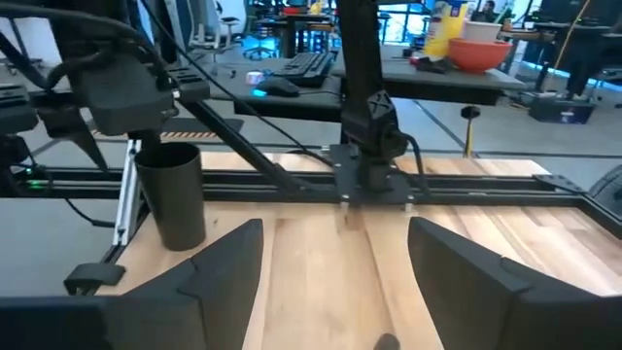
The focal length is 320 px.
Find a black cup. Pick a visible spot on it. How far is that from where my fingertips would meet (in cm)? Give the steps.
Where the fingertips would meet: at (338, 230), depth ≈ 10.9 cm
Black cup: at (175, 194), depth ≈ 37.1 cm
Ahead = object depth - fingertip depth = 37.1 - 10.9 = 26.2 cm
Right of the fingertips ≈ -16.8 cm
Down from the fingertips ≈ 0.3 cm
Distance = sqrt(ahead^2 + right^2 + down^2) = sqrt(26.2^2 + (-16.8)^2 + 0.3^2) = 31.1 cm
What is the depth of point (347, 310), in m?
0.35
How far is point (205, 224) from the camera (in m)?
0.47
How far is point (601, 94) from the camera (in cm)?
422.1
